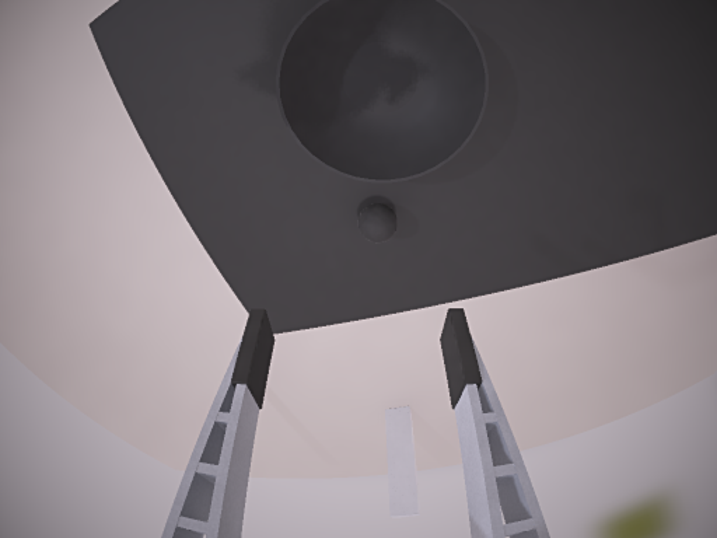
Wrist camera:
The distance from the camera to pixel column 559, row 178 comes out to 0.34 m.
Checking pixel column 128, row 275 against pixel column 654, row 168, the farther from the camera turns out to be pixel column 128, row 275.
Measured in 3D, the distance from pixel column 128, row 275 to pixel column 335, row 320 is 1.63 m.
